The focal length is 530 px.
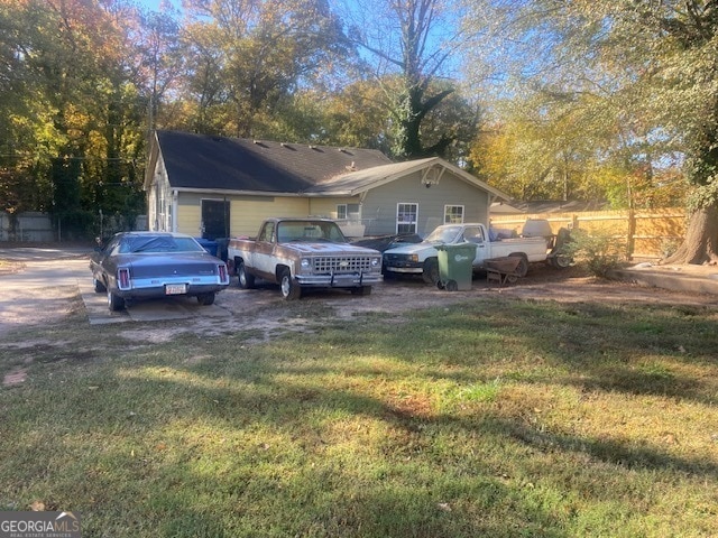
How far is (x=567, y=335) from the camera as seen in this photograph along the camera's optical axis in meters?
7.48

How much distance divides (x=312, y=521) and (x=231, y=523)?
0.44 meters

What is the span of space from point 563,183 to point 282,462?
131 ft

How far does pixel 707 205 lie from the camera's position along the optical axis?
14.2 metres

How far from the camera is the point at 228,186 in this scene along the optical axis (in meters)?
20.1

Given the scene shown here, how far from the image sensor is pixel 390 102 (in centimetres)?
3566

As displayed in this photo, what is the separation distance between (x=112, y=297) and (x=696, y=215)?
15954 millimetres

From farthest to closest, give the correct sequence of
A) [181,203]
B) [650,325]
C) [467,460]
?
1. [181,203]
2. [650,325]
3. [467,460]

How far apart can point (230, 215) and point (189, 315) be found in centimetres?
1181

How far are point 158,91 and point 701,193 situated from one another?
114 feet

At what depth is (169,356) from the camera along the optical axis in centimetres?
629

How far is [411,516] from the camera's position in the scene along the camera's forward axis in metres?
3.03

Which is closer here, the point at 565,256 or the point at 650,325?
the point at 650,325

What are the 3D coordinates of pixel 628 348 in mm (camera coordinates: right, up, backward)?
(3492, -1024, -6824)

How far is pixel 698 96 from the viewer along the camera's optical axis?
8664 mm

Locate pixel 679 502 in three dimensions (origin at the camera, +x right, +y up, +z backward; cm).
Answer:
(196, -143, -322)

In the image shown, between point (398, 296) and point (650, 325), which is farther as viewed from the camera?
point (398, 296)

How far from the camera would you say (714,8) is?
27.8 ft

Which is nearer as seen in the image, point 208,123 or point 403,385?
point 403,385

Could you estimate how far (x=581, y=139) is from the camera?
1700 cm

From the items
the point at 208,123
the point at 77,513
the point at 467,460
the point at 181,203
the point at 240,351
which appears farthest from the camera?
the point at 208,123

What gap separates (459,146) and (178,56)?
2150 centimetres

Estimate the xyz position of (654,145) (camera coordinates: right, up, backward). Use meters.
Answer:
(8.00, 3.36, -14.27)
